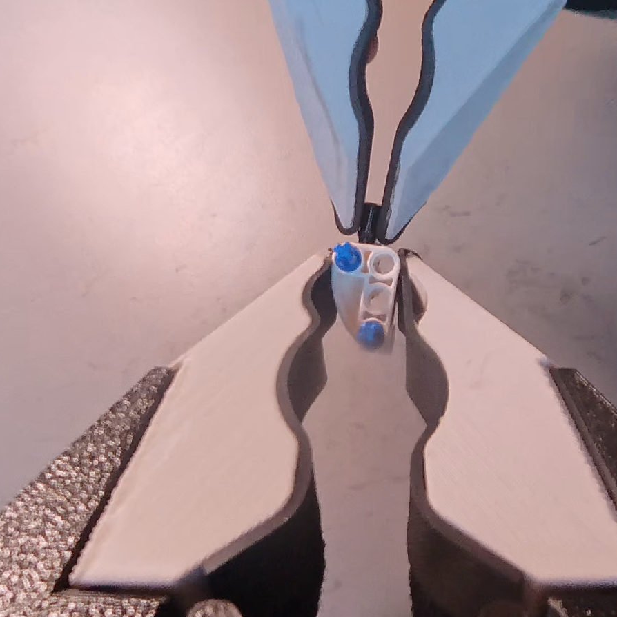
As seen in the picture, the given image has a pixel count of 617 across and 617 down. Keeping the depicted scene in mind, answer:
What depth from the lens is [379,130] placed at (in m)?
0.226

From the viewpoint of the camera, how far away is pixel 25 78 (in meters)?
0.292

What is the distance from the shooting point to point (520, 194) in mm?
196

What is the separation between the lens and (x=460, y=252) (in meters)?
0.194

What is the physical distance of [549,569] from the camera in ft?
0.201

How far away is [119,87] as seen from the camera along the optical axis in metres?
0.273

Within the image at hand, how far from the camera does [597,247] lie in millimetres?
180

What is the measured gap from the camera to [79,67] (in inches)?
11.24
